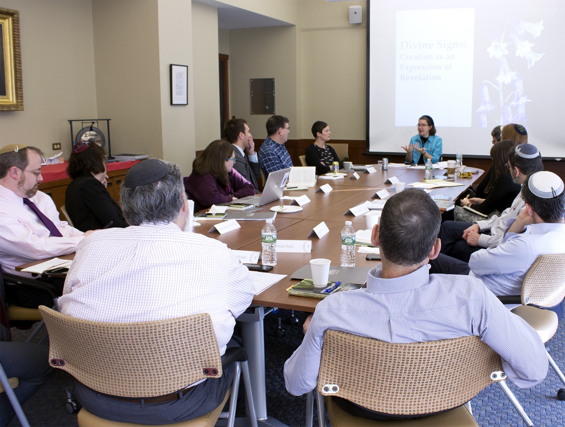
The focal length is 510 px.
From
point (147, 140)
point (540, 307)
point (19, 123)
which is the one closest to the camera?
point (540, 307)

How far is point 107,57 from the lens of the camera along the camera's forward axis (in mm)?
5934

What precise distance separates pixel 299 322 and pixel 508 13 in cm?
643

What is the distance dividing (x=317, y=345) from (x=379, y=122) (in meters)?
7.71

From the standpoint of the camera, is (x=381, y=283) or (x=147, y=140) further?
(x=147, y=140)

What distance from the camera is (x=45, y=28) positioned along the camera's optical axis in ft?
17.1

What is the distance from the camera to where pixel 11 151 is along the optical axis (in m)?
2.82

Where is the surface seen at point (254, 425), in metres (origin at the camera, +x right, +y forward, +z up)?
(-0.11, 2.04, -0.84)

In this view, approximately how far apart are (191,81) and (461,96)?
431cm

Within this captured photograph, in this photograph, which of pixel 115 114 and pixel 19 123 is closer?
pixel 19 123

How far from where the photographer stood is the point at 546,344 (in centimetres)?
305

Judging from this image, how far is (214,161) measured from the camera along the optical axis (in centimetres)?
409

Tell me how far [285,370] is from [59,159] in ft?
14.9

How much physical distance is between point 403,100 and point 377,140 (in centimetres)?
79

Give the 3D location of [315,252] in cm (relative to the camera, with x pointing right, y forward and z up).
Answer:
(17, 254, -19)

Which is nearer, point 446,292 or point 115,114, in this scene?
point 446,292

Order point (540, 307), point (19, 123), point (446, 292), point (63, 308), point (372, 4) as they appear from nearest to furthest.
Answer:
point (446, 292)
point (63, 308)
point (540, 307)
point (19, 123)
point (372, 4)

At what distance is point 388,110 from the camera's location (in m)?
8.53

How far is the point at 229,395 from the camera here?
1824mm

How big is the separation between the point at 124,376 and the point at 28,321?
143cm

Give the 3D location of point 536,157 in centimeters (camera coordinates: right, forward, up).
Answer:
(160, 323, 35)

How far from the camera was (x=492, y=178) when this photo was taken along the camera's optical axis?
14.3 ft

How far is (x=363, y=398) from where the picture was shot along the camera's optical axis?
52.0 inches
